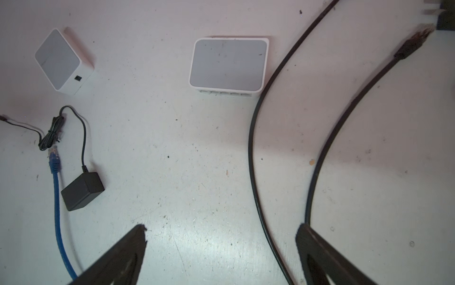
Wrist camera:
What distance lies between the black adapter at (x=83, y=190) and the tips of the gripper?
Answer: 25.4 centimeters.
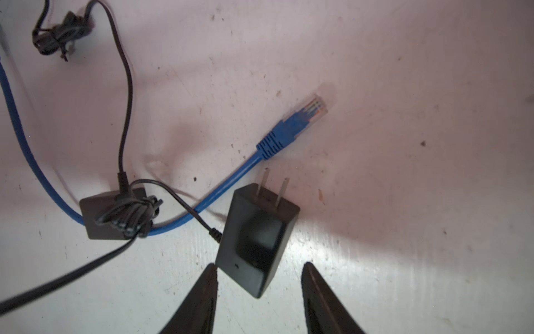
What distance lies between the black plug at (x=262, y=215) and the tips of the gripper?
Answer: 2.7 centimeters.
